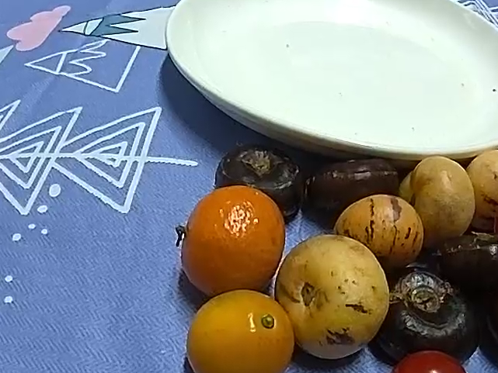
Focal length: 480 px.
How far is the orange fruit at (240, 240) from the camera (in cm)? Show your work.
Real span ≈ 3.8 cm
Edge pixels: (182, 240), (284, 240)
Span in pixels = 284 - 182 = 102 px
Depth = focal length * real span / span in pixels = 480 * 3.8 / 102 = 17.9 cm
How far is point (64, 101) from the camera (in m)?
0.293
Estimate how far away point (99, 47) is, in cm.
33.9
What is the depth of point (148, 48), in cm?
33.5
